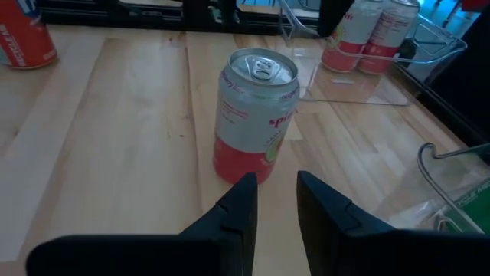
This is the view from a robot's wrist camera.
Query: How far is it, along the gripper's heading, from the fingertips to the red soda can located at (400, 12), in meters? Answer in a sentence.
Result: Along the gripper's pointing direction, the red soda can located at (400, 12) lies ahead of the fingertips by 0.331 meters.
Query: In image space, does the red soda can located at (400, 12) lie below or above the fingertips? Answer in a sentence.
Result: In the image, the red soda can located at (400, 12) is above the fingertips.
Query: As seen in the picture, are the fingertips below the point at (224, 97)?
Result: Yes.
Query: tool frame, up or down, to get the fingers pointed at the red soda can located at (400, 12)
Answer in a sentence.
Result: To aim directly at the red soda can located at (400, 12), the end effector must shift, in its own frame, up.
